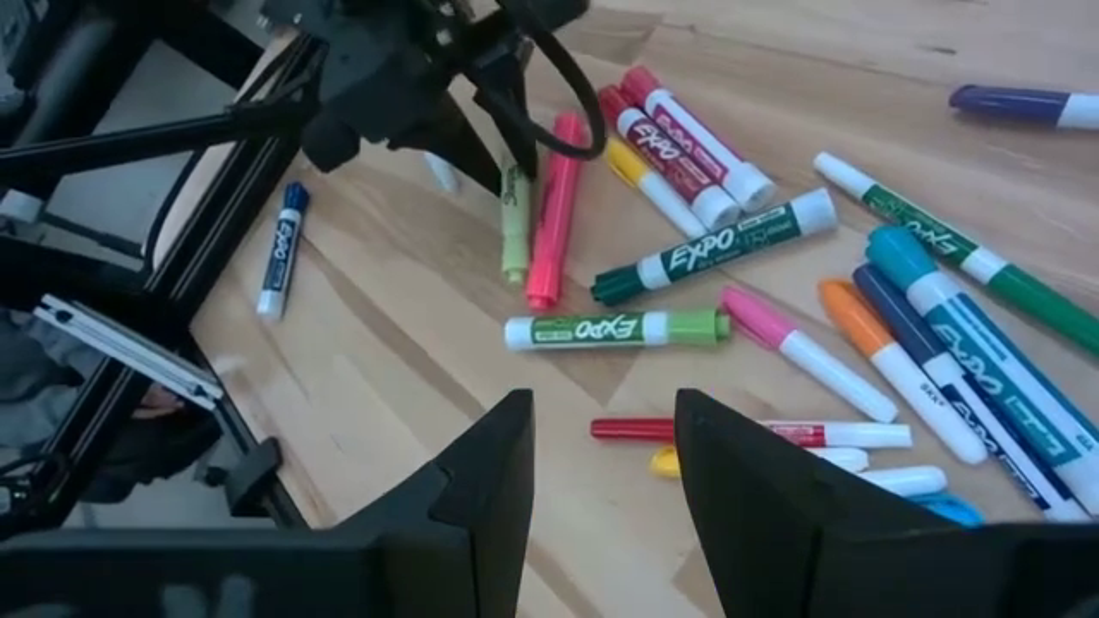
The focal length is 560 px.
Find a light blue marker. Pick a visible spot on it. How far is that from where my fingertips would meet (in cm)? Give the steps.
Where the fingertips would meet: at (605, 407), depth: about 10.9 cm
Light blue marker: at (1058, 431), depth: about 18.5 cm
Forward = object depth - fingertip depth = 18.5 - 10.9 = 7.6 cm
Right of the fingertips: about 15.9 cm
Down from the fingertips: about 2.2 cm
Straight-line distance = sqrt(forward^2 + right^2 + down^2) = sqrt(7.6^2 + 15.9^2 + 2.2^2) = 17.8 cm
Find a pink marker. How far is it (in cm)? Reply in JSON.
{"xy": [730, 170], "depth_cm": 27.5}
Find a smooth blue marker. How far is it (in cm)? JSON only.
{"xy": [1039, 483], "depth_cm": 18.7}
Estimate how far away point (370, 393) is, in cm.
37.8
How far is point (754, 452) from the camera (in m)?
0.08
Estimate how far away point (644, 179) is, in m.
0.30
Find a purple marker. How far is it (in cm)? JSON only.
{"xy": [1067, 110], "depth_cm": 21.6}
